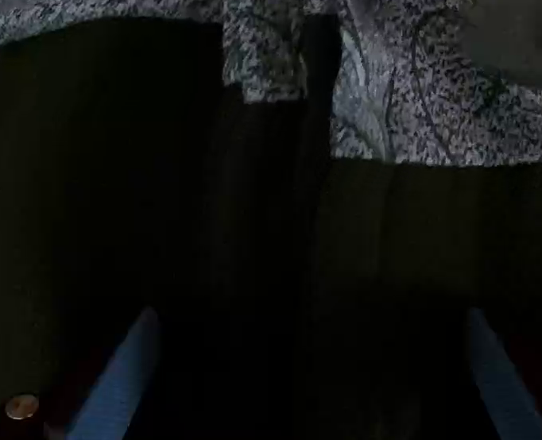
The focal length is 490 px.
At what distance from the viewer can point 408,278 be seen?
0.107 m

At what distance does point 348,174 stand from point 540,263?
0.053 m

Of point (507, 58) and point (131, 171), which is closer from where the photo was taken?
point (507, 58)

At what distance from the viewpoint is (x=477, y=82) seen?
0.110 metres

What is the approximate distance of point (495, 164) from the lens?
0.112 metres

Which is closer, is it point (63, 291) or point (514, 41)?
point (514, 41)

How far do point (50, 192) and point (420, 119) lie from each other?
0.102 m

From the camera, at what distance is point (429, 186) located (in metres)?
0.111

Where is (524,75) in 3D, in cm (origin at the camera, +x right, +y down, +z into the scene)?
(5.5, -3.1, 9.4)

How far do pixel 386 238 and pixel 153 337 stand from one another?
60mm

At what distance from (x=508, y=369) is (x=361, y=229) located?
0.044m

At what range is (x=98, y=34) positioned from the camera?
0.131 m

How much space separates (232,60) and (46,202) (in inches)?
2.60

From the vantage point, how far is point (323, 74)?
11.2cm

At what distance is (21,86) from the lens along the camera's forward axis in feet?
0.443

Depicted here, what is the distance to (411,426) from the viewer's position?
4.02 inches

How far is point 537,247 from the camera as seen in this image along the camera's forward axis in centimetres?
10.8

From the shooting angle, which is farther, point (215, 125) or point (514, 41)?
point (215, 125)

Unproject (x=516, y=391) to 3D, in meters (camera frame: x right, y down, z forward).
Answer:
(0.045, 0.033, 0.080)

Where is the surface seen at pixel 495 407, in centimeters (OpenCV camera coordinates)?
(4.5, 3.9, 8.7)

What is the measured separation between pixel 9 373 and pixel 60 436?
65 millimetres
